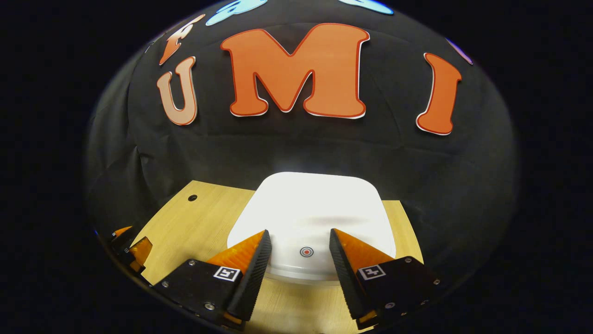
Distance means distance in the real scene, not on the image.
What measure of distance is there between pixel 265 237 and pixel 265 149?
0.33 meters

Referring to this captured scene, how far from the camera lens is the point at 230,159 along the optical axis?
483 mm

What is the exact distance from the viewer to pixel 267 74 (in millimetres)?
255

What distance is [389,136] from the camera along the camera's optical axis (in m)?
0.32

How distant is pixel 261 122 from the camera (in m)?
0.35

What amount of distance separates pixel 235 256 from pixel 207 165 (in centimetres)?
57.7

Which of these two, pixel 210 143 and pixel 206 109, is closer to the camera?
pixel 206 109

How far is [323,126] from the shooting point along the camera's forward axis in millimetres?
334

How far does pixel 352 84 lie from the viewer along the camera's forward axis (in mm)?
242

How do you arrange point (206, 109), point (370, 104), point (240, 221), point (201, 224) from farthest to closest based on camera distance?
point (201, 224)
point (206, 109)
point (370, 104)
point (240, 221)

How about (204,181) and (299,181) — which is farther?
(204,181)

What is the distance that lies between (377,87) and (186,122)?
1.940ft

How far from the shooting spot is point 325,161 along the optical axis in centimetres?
40.9

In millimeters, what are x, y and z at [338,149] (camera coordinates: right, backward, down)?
(107, -375, -65)

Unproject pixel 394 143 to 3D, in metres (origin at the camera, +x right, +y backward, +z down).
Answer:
(0.258, -0.331, -0.085)

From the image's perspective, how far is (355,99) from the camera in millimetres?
268

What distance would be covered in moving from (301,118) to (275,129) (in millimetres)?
77

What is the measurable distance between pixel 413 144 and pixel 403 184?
187mm

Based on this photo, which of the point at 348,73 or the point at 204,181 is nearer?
the point at 348,73

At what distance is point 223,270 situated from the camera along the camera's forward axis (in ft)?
0.20

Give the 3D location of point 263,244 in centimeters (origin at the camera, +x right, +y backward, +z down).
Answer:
(-3.0, -11.6, 7.4)

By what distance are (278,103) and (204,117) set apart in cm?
25.4

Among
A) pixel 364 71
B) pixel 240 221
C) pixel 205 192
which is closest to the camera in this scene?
pixel 240 221
